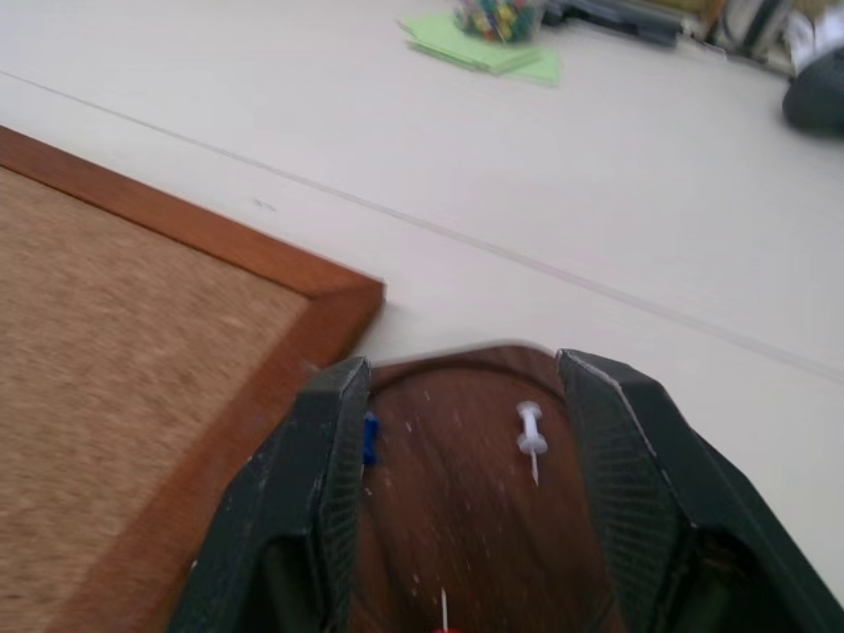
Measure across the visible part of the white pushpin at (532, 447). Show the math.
True size ~ 2.7 cm
Edges: (524, 401), (539, 480)
Size in the image = sqrt((539 - 524)**2 + (480 - 401)**2) = 80 px
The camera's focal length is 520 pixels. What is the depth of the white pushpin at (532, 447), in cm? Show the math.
Distance = focal length * true size / size in the image = 520 * 2.7 / 80 = 17.6 cm
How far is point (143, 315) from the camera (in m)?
0.18
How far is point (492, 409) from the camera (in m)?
0.17
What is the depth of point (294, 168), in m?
0.28
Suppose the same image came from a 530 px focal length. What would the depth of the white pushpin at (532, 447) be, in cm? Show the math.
Distance = focal length * true size / size in the image = 530 * 2.7 / 80 = 17.9 cm
